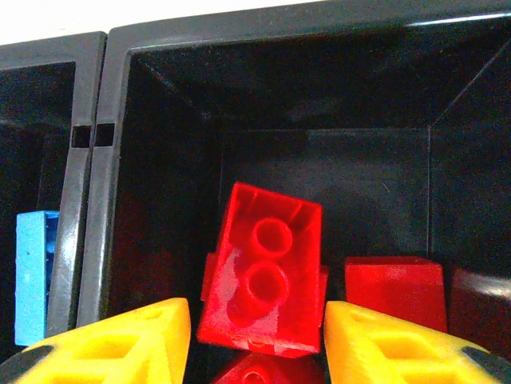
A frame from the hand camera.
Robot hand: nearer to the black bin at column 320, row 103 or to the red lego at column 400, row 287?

the red lego

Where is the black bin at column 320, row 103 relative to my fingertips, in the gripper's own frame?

1.0 inches right / 2.1 inches up / 2.2 inches forward

